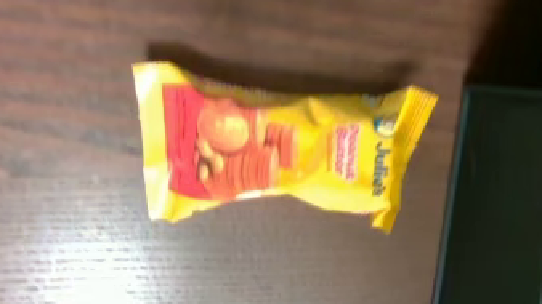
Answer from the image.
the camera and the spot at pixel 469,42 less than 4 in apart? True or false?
False.
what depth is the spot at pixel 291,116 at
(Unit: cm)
21.4 cm.
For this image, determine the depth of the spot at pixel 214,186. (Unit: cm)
21.4 cm.
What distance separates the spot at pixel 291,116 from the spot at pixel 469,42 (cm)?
10.2 cm.
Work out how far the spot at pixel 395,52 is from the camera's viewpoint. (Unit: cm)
24.2 cm.
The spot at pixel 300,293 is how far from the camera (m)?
0.259 m.
